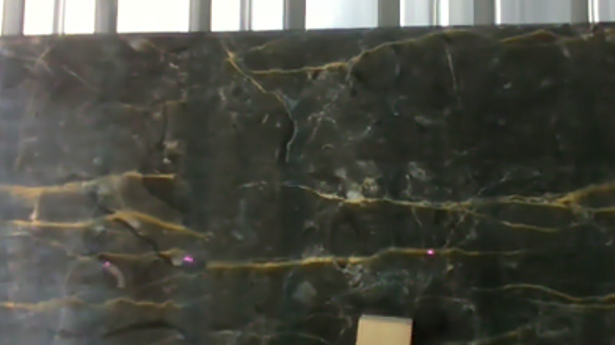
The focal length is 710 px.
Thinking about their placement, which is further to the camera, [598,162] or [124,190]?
[124,190]

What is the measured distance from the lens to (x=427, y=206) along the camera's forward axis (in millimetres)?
279

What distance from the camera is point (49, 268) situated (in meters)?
0.293

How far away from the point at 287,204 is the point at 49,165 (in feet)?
0.324

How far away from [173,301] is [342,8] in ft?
0.451

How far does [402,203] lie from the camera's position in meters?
0.280

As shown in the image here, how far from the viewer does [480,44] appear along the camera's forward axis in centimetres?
28.4

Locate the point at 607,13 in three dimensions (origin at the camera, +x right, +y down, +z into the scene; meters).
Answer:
(0.123, -0.065, 0.281)

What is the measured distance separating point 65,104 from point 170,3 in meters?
0.060

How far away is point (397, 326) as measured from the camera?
0.876 feet

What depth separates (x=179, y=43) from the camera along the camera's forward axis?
0.298 meters

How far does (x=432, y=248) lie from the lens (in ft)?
0.907

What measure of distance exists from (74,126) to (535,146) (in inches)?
7.37

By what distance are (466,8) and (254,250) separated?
131mm

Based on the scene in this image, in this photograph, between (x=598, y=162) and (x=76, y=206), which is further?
(x=76, y=206)

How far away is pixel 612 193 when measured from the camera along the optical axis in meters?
0.271

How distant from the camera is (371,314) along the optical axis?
27.6 centimetres

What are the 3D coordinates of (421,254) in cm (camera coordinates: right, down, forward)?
(4.5, 3.3, 27.7)

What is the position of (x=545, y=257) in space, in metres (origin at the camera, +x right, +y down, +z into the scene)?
(0.093, 0.033, 0.271)

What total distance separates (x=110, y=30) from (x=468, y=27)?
14.9cm

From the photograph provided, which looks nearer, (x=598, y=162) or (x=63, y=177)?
(x=598, y=162)
